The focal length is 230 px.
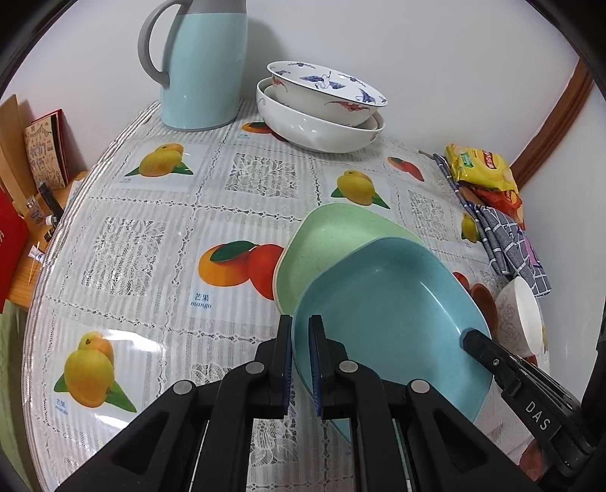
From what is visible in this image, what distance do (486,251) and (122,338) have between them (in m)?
0.53

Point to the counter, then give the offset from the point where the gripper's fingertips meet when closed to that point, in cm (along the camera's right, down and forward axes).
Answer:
[151, 242], offset (-13.2, -5.4, 4.8)

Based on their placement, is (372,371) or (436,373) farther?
(436,373)

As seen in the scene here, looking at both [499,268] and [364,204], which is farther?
[499,268]

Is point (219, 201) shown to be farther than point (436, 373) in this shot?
Yes

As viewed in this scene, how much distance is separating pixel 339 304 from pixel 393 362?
2.14 inches

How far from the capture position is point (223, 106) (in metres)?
0.27

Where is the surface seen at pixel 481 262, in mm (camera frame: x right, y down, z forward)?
(311, -2, 306)

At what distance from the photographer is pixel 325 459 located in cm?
13.0

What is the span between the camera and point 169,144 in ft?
0.80

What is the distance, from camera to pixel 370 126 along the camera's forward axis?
0.29 m

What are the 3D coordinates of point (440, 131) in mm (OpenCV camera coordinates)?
(338, -315, 415)

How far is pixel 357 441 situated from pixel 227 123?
38.0cm

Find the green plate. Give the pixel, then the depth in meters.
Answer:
(329,242), 0.212 meters

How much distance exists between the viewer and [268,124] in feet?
0.88

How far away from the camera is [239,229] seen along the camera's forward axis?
21.0 cm

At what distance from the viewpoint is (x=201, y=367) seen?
14.6 centimetres

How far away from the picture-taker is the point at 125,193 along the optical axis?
7.58 inches

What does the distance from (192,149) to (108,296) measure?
202 mm
